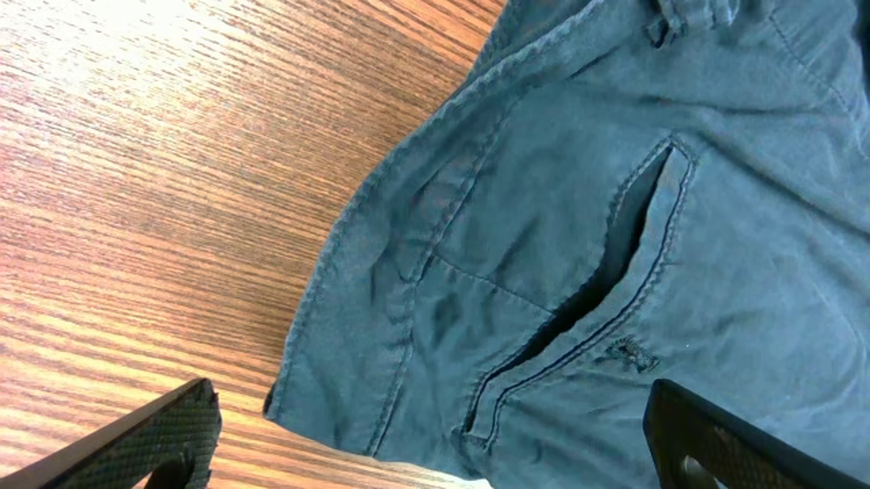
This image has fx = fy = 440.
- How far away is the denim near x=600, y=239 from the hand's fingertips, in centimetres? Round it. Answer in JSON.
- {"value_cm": 10}
